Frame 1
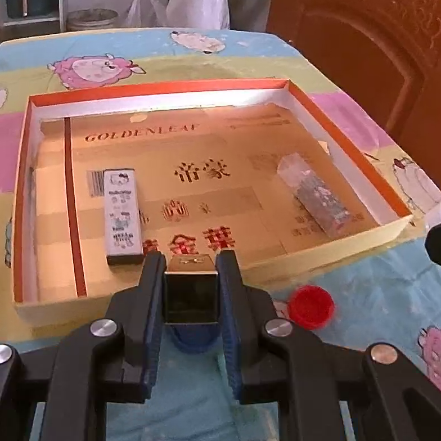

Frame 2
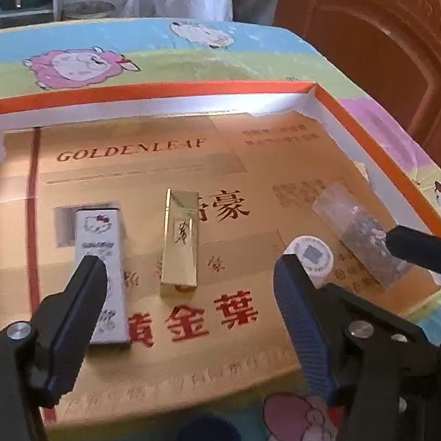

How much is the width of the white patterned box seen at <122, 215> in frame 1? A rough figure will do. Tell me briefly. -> Around 26 mm across.
